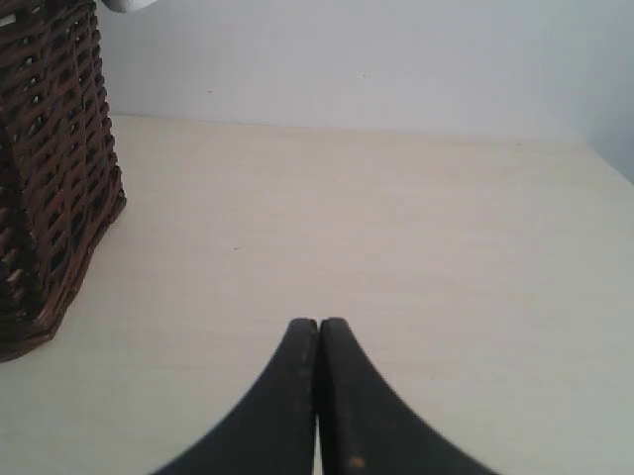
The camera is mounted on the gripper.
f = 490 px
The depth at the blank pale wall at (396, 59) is 653 mm.
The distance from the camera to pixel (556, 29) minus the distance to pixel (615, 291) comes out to 198 mm.
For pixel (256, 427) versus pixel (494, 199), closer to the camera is pixel (256, 427).
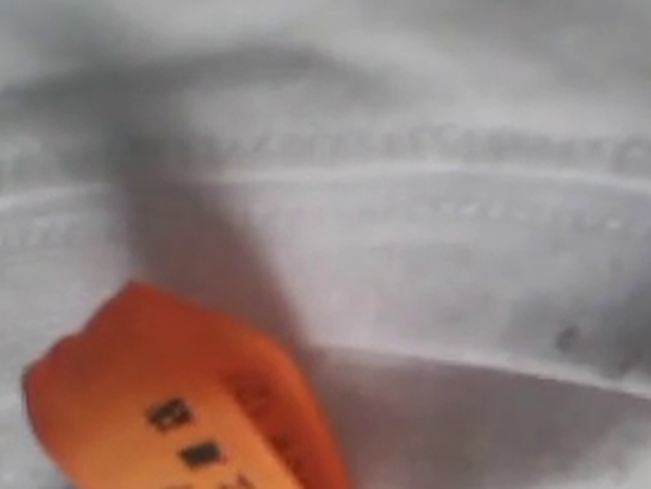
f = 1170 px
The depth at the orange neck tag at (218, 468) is 92 mm.
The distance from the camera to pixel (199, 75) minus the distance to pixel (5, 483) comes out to -30 mm.
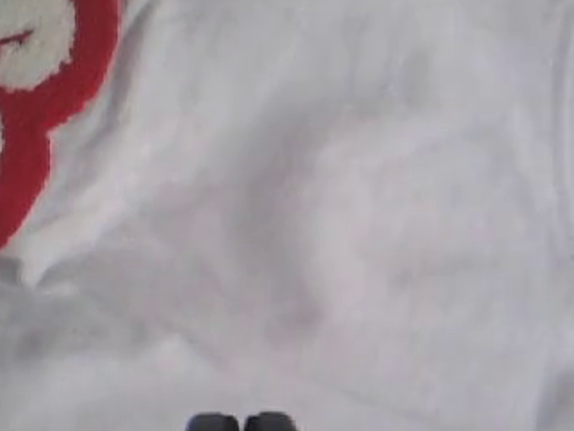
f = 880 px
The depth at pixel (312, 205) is 231 mm.
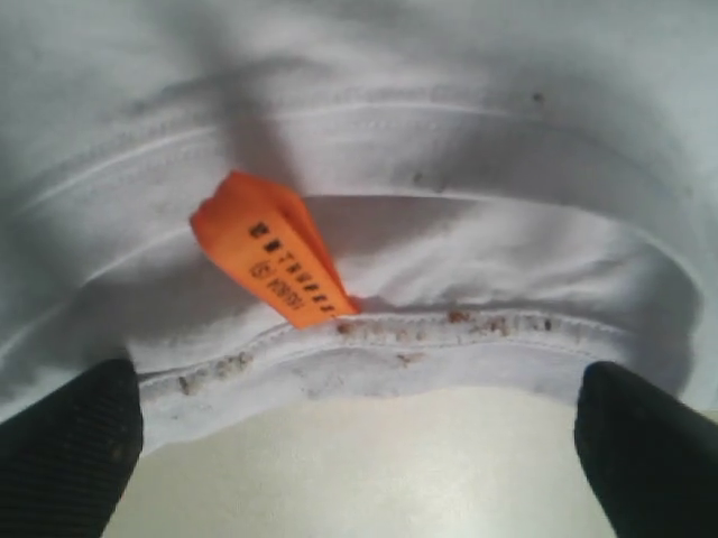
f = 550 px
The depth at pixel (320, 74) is 96 mm.
